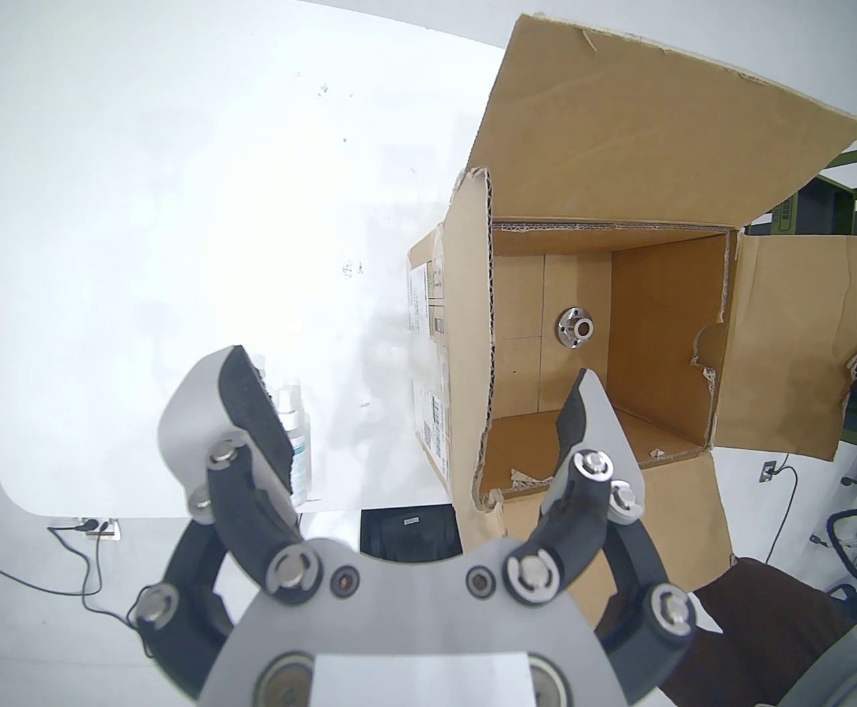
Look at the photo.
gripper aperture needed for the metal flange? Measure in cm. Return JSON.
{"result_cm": 5.4}

